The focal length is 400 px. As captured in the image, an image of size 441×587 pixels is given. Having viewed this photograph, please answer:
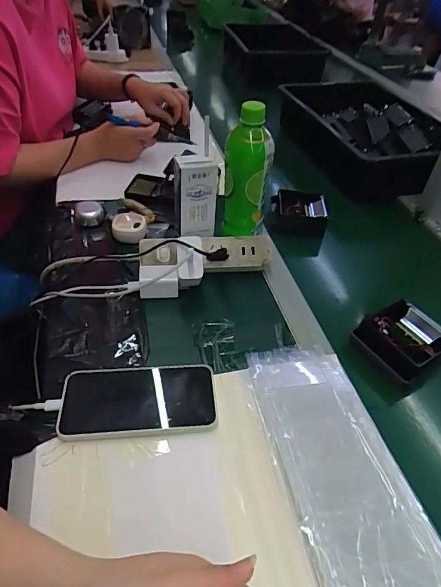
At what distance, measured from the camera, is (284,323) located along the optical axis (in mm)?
521

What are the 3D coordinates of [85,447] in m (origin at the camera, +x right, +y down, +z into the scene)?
(-0.132, 0.150, 0.393)

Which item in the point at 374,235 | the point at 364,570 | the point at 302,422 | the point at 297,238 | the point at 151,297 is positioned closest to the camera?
the point at 364,570

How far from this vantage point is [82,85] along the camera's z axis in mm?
819

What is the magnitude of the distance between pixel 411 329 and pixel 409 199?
325 millimetres

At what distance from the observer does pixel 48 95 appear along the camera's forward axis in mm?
741

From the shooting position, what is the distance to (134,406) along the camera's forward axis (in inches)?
16.30

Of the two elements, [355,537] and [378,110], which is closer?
[355,537]

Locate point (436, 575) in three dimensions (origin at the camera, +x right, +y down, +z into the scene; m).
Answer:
(0.165, 0.216, 0.308)

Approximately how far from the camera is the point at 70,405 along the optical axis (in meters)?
0.414

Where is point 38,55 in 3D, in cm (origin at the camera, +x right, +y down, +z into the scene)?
(-29.3, -38.3, 64.8)

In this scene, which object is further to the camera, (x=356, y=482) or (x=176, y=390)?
(x=176, y=390)

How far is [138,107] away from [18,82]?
0.300 m

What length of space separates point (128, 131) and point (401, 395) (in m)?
0.607

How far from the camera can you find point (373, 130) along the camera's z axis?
2.394 feet

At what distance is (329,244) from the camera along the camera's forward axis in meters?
0.782

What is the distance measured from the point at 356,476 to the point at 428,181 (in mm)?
514

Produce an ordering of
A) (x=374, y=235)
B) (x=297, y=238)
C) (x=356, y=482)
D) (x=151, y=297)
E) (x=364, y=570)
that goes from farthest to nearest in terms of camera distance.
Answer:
(x=374, y=235), (x=297, y=238), (x=151, y=297), (x=356, y=482), (x=364, y=570)

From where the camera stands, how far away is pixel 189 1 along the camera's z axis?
4.628 feet

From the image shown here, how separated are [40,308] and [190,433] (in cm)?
31.7

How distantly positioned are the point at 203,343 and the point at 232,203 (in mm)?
206

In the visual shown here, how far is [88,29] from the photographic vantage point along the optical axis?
46.59 inches

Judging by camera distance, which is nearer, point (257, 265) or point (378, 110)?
point (257, 265)
